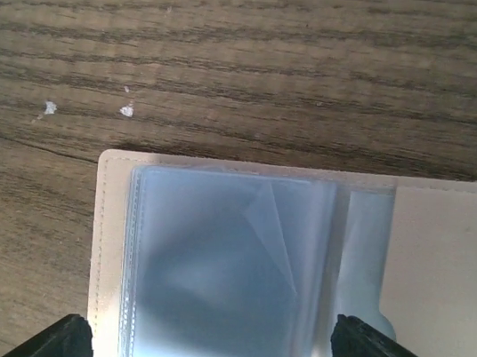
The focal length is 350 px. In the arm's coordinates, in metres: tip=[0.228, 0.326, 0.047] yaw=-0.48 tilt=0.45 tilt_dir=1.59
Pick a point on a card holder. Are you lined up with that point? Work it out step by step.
Card holder: pixel (235, 283)
Going straight down, the gripper lands at: (223, 318)
Offset right in the picture ≈ 0.004 m
Offset up in the picture ≈ 0.011 m
Picture right, in the arm's axes = (cos(yaw), sin(yaw)) = (cos(-0.48), sin(-0.48)) = (0.887, -0.462)
Picture up, in the arm's axes = (-sin(yaw), cos(yaw)) = (0.462, 0.887)
Move = offset right * picture right + offset up * picture up = 0.004 * (0.887, -0.462) + 0.011 * (0.462, 0.887) = (0.009, 0.008) m
Goal = tip + move = (0.228, 0.326) + (0.009, 0.008) = (0.237, 0.334) m
Distance to move = sqrt(0.009^2 + 0.008^2) = 0.012 m
Lined up (within 0.02 m)? 0.012 < 0.02, so yes
